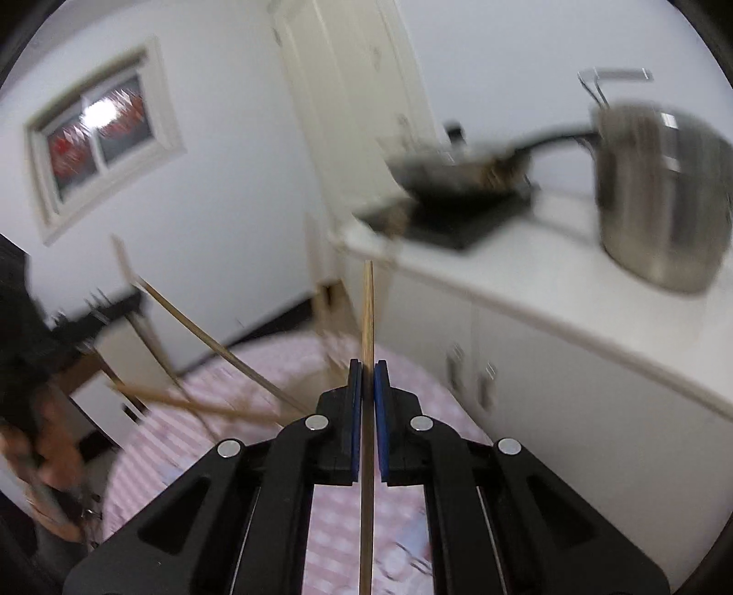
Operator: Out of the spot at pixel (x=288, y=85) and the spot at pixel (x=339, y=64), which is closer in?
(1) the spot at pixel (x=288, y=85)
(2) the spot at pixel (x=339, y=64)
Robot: (2)
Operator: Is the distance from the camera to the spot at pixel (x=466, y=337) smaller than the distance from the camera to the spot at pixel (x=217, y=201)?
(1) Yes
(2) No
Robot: (1)
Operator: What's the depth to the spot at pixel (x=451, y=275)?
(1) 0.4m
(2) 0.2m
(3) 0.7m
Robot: (1)
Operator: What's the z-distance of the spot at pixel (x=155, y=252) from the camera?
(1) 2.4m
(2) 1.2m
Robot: (2)
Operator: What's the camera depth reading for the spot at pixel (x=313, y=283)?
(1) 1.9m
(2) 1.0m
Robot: (1)
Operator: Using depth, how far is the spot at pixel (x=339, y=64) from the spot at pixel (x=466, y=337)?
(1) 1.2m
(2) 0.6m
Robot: (1)
